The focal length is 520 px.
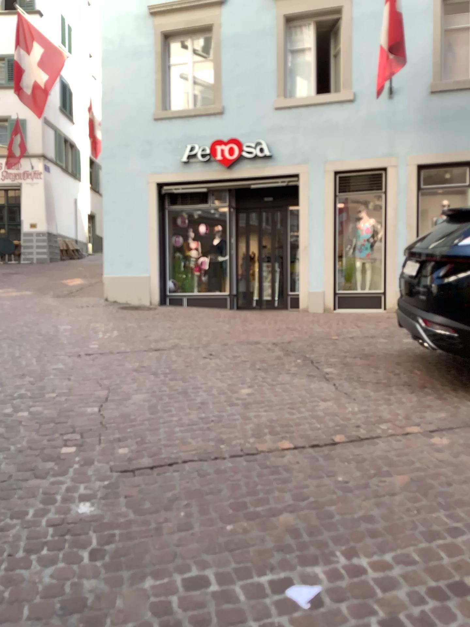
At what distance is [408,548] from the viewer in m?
2.21

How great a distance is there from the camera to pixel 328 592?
1958mm

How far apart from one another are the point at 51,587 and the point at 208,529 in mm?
708

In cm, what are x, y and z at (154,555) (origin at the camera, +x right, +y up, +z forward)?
(-35, -104, 220)

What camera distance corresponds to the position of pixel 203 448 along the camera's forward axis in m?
3.29

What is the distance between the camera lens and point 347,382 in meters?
4.63

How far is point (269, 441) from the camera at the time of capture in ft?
11.2

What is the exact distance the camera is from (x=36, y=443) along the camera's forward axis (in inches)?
131

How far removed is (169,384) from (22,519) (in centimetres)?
216

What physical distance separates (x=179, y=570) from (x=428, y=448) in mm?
1840

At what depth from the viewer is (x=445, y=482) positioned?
2.79 meters

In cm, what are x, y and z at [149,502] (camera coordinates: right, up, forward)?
(-44, -98, 265)

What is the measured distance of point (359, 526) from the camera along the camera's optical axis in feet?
7.83

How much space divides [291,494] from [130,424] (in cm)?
144

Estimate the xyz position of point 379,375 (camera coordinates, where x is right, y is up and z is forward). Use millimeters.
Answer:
(1342, -590, 4836)

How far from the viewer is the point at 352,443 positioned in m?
3.33
